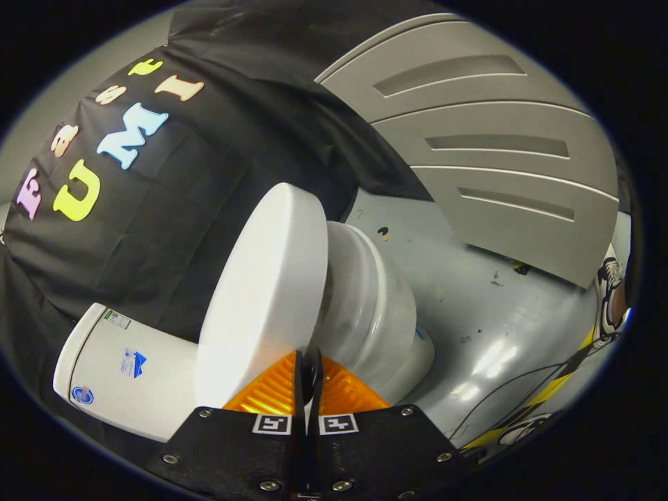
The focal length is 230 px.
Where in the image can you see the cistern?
(126, 369)

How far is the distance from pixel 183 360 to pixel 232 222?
0.72m

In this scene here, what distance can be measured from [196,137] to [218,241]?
56.9 centimetres

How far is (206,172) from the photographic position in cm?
81.3

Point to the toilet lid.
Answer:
(265,291)

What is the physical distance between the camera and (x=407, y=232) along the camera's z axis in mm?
713

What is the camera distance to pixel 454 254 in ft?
1.78

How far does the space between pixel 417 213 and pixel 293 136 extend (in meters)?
0.71

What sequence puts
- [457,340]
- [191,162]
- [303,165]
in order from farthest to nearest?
[303,165] > [191,162] > [457,340]

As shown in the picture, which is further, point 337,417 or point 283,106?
point 283,106

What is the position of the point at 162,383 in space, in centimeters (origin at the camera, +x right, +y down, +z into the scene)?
(-26.5, 24.1, 22.1)

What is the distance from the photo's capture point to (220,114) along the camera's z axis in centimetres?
78.2

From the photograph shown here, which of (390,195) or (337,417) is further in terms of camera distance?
(390,195)

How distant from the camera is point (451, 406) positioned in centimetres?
30.5

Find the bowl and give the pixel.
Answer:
[377, 312]

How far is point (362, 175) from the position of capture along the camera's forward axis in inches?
40.26

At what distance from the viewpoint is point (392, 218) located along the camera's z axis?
80.3 centimetres

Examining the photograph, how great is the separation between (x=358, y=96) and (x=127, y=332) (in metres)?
0.60

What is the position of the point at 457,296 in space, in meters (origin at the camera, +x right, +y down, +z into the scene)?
(0.293, 0.119, 0.470)

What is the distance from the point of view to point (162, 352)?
0.925ft
